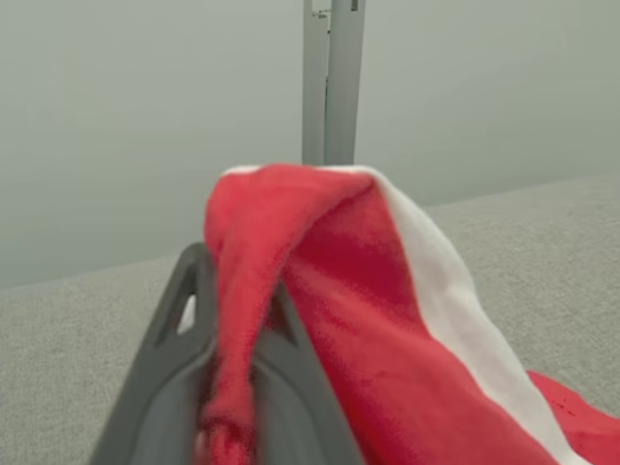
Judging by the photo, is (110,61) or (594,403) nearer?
(594,403)

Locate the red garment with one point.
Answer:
(458, 436)

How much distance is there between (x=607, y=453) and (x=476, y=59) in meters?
0.62

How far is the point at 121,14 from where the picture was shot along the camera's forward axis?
572 mm

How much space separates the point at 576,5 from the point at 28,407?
808mm

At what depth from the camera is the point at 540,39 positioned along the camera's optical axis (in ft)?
2.64

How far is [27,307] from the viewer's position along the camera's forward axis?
1.172 feet

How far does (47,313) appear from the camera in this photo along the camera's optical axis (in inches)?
13.70

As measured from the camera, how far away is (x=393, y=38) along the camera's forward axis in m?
0.72

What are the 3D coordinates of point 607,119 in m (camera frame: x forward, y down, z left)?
(0.925, -0.165, -0.426)

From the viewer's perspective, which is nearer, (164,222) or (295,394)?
(295,394)

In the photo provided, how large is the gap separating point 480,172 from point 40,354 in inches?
27.75

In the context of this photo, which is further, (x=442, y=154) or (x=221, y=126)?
(x=442, y=154)

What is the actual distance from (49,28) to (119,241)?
0.869ft

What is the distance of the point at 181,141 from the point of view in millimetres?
664

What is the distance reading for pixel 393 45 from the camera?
2.371 feet

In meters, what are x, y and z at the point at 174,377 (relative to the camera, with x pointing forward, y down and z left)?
(0.072, 0.019, 0.017)

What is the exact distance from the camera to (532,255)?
0.42m
